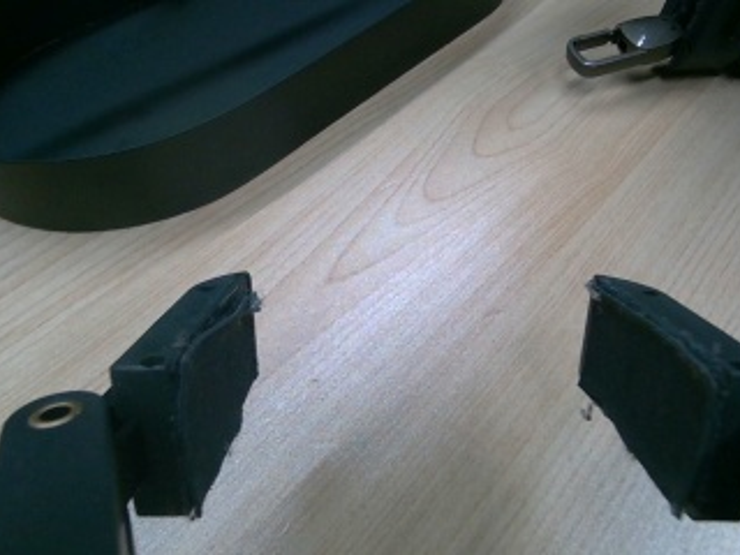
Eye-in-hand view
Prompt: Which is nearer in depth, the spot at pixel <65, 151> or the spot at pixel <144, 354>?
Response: the spot at pixel <144, 354>

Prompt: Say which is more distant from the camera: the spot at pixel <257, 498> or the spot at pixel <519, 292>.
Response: the spot at pixel <519, 292>

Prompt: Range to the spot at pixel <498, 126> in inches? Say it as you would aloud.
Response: eight inches

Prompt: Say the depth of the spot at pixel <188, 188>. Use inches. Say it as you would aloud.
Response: seven inches

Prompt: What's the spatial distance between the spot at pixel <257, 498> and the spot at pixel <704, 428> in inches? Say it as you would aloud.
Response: four inches

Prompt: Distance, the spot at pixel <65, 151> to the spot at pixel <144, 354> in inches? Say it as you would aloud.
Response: six inches

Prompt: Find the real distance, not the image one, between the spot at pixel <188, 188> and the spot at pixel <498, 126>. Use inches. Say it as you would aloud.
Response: five inches

